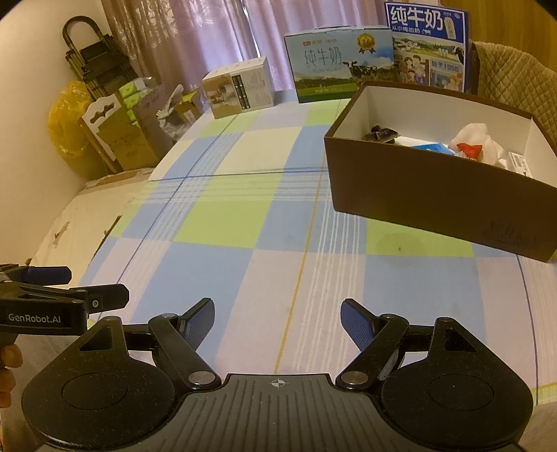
how far away is the spot at (286, 164) from the camera in this shot
Answer:
Approximately 462 mm.
Calculate the distance from the spot at (467, 167) to the spot at (184, 357).
Answer:
Approximately 282 mm.
How far is the spot at (337, 168) located from the spot at (158, 244)?
Answer:
Approximately 303 mm.
What's the 3D distance the spot at (408, 336) to the spot at (169, 249)?
Answer:
Approximately 377 mm.
